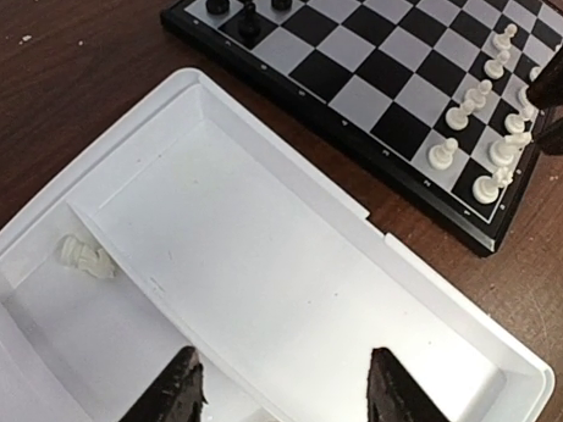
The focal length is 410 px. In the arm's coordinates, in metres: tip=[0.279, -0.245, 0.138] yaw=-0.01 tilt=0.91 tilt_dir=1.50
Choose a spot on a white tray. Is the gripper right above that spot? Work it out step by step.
White tray: at (253, 264)
Spot straight below the gripper: (268, 359)
Error right in the image ≈ -0.010 m
Error up in the image ≈ 0.053 m
Image right, in the arm's axes = (cos(yaw), sin(yaw)) = (cos(-0.01), sin(-0.01)) = (1.000, -0.010)
Image up, in the arm's axes = (-sin(yaw), cos(yaw)) = (0.010, 1.000)
Move = error right × image right + error up × image up = -0.010 × (1.000, -0.010) + 0.053 × (0.010, 1.000) = (-0.009, 0.053) m
Target = tip + move = (0.279, -0.245) + (-0.009, 0.053) = (0.270, -0.192) m
Distance to move = √((-0.009)² + 0.053²) = 0.054 m
Lined up (within 0.02 m)? 0.054 ≥ 0.02, so no
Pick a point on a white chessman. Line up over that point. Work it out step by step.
White chessman: at (486, 185)
Spot straight below the gripper: (268, 359)
Error right in the image ≈ 0.132 m
Error up in the image ≈ 0.095 m
Image right, in the arm's axes = (cos(yaw), sin(yaw)) = (cos(-0.01), sin(-0.01)) = (1.000, -0.010)
Image up, in the arm's axes = (-sin(yaw), cos(yaw)) = (0.010, 1.000)
Move = error right × image right + error up × image up = 0.132 × (1.000, -0.010) + 0.095 × (0.010, 1.000) = (0.133, 0.094) m
Target = tip + move = (0.279, -0.245) + (0.133, 0.094) = (0.412, -0.151) m
Distance to move = √(0.133² + 0.094²) = 0.163 m
Lined up before moving (within 0.02 m)? 0.163 ≥ 0.02, so no
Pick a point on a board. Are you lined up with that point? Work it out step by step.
Board: at (381, 48)
Spot straight below the gripper: (268, 359)
Error right in the image ≈ 0.076 m
Error up in the image ≈ 0.203 m
Image right, in the arm's axes = (cos(yaw), sin(yaw)) = (cos(-0.01), sin(-0.01)) = (1.000, -0.010)
Image up, in the arm's axes = (-sin(yaw), cos(yaw)) = (0.010, 1.000)
Move = error right × image right + error up × image up = 0.076 × (1.000, -0.010) + 0.203 × (0.010, 1.000) = (0.078, 0.202) m
Target = tip + move = (0.279, -0.245) + (0.078, 0.202) = (0.357, -0.043) m
Distance to move = √(0.078² + 0.202²) = 0.217 m
Lined up (within 0.02 m)? 0.217 ≥ 0.02, so no
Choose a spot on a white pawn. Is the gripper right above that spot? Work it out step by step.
White pawn: at (440, 154)
Spot straight below the gripper: (268, 359)
Error right in the image ≈ 0.102 m
Error up in the image ≈ 0.116 m
Image right, in the arm's axes = (cos(yaw), sin(yaw)) = (cos(-0.01), sin(-0.01)) = (1.000, -0.010)
Image up, in the arm's axes = (-sin(yaw), cos(yaw)) = (0.010, 1.000)
Move = error right × image right + error up × image up = 0.102 × (1.000, -0.010) + 0.116 × (0.010, 1.000) = (0.103, 0.115) m
Target = tip + move = (0.279, -0.245) + (0.103, 0.115) = (0.382, -0.130) m
Distance to move = √(0.103² + 0.115²) = 0.154 m
Lined up (within 0.02 m)? 0.154 ≥ 0.02, so no
